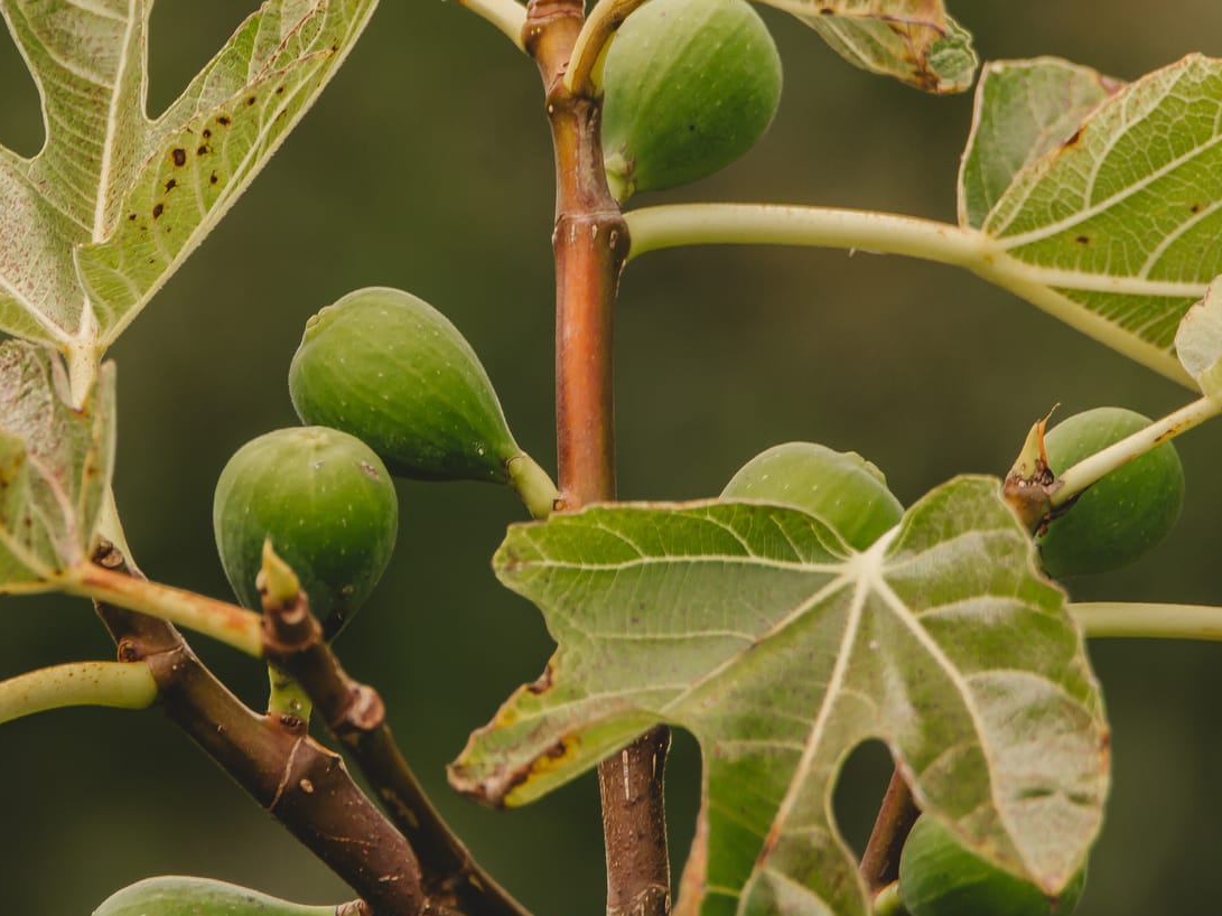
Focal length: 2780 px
What is the distance between the green fig at (410,393) and point (249,119), measured point to point? In m, please. Tell me briefly.
Answer:
Roughly 0.087 meters.
Tell me the distance from the viewpoint to the leaf with holes at (96,115). In m, please. Tell me briefly.
Answer:
I'd say 0.464 meters.
The green fig at (410,393) — depth? In m, please. Tell me briefly.
Answer:
Estimated at 0.469 meters.
Between the leaf with holes at (96,115) and point (983,201), how far is it? In m, please. Tell me briefly.
Answer:
The distance is about 0.147 meters.
Let me know the depth of point (983,201). In m, please. Tell me briefly.
Answer:
0.455 meters, roughly.
the depth at point (1039,196)? In m, please. Tell me briefly.
Answer:
I'd estimate 0.440 meters.
